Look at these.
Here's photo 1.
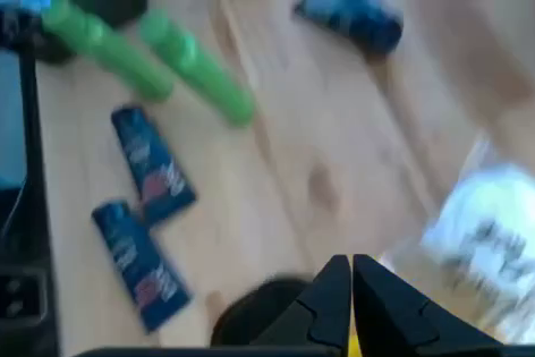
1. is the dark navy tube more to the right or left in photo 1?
Left.
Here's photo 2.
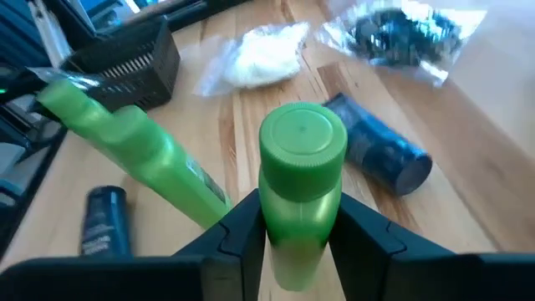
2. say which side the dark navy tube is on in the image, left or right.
Right.
